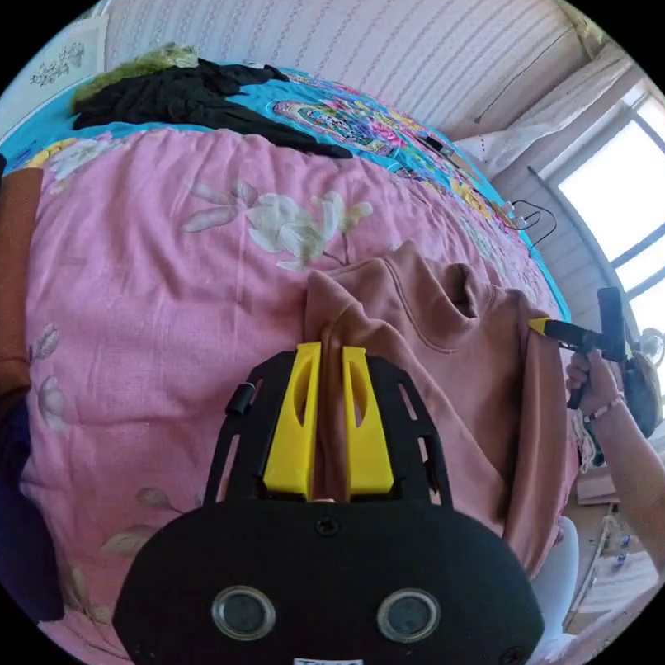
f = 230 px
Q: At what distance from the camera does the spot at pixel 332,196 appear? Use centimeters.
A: 26.4 centimeters.
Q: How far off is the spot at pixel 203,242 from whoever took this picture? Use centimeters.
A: 17.0 centimeters.
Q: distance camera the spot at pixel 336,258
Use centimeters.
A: 22.7 centimeters.
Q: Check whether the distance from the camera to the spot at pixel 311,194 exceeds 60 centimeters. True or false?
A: False.
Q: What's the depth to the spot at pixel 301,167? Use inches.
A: 10.9 inches.
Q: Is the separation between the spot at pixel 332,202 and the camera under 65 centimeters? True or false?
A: True.
